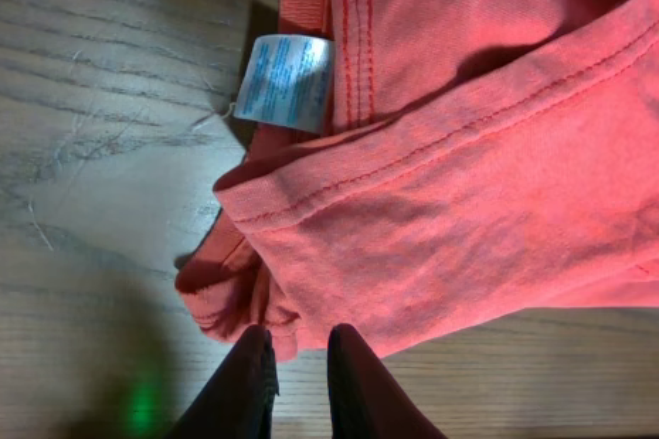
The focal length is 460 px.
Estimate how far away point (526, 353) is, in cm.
25.9
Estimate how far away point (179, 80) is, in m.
0.15
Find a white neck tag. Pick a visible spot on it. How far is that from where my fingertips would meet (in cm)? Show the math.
Where the fingertips would meet: at (295, 347), depth ~ 9.5 cm
White neck tag: at (284, 82), depth ~ 14.8 cm
Ahead = object depth - fingertip depth = 14.8 - 9.5 = 5.3 cm
Right of the fingertips ~ -0.4 cm
Down from the fingertips ~ -6.6 cm
Distance = sqrt(ahead**2 + right**2 + down**2) = sqrt(5.3**2 + (-0.4)**2 + (-6.6)**2) = 8.5 cm
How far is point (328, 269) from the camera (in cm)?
14.5
